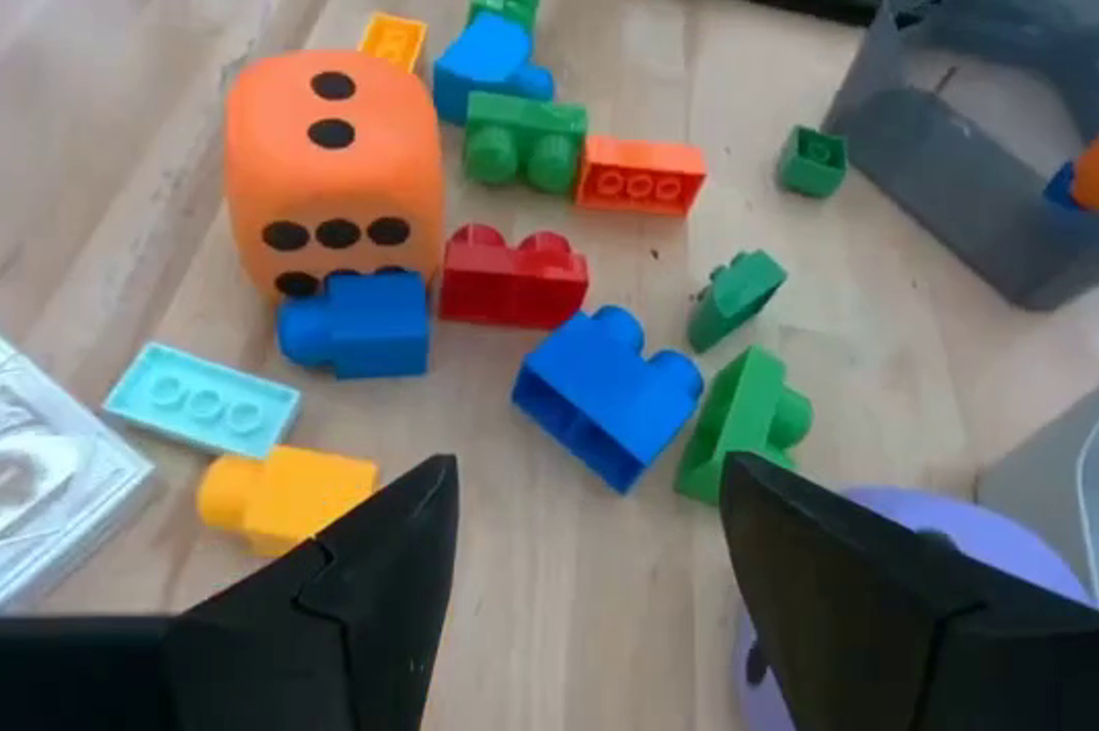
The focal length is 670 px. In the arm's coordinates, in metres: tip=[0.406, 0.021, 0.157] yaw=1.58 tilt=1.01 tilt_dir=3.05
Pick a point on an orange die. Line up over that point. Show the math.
Orange die: pixel (329, 128)
Going straight down, the gripper lands at: (484, 678)
Gap right in the picture ≈ -0.073 m
Gap up in the picture ≈ 0.166 m
Picture right, in the arm's axes = (cos(yaw), sin(yaw)) = (cos(1.58), sin(1.58)) = (-0.009, 1.000)
Picture up, in the arm's axes = (-sin(yaw), cos(yaw)) = (-1.000, -0.009)
Move = gap right * picture right + gap up * picture up = -0.073 * (-0.009, 1.000) + 0.166 * (-1.000, -0.009) = (-0.165, -0.074) m
Target = tip + move = (0.406, 0.021) + (-0.165, -0.074) = (0.241, -0.053) m
Length of the move = sqrt((-0.165)^2 + (-0.074)^2) = 0.181 m
Lined up before the move (within 0.02 m)? 0.181 >= 0.02, so no
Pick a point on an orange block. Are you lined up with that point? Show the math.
Orange block: pixel (639, 175)
Going straight down, the gripper lands at: (484, 678)
Gap right in the picture ≈ 0.068 m
Gap up in the picture ≈ 0.234 m
Picture right, in the arm's axes = (cos(yaw), sin(yaw)) = (cos(1.58), sin(1.58)) = (-0.009, 1.000)
Picture up, in the arm's axes = (-sin(yaw), cos(yaw)) = (-1.000, -0.009)
Move = gap right * picture right + gap up * picture up = 0.068 * (-0.009, 1.000) + 0.234 * (-1.000, -0.009) = (-0.235, 0.066) m
Target = tip + move = (0.406, 0.021) + (-0.235, 0.066) = (0.171, 0.087) m
Length of the move = sqrt((-0.235)^2 + 0.066^2) = 0.244 m
Lined up (within 0.02 m)? 0.244 >= 0.02, so no
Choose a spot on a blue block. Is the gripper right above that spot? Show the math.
Blue block: pixel (613, 401)
Going straight down, the gripper lands at: (484, 678)
Gap right in the picture ≈ 0.044 m
Gap up in the picture ≈ 0.096 m
Picture right, in the arm's axes = (cos(yaw), sin(yaw)) = (cos(1.58), sin(1.58)) = (-0.009, 1.000)
Picture up, in the arm's axes = (-sin(yaw), cos(yaw)) = (-1.000, -0.009)
Move = gap right * picture right + gap up * picture up = 0.044 * (-0.009, 1.000) + 0.096 * (-1.000, -0.009) = (-0.096, 0.043) m
Target = tip + move = (0.406, 0.021) + (-0.096, 0.043) = (0.310, 0.064) m
Length of the move = sqrt((-0.096)^2 + 0.043^2) = 0.105 m
Lined up (within 0.02 m)? 0.105 >= 0.02, so no
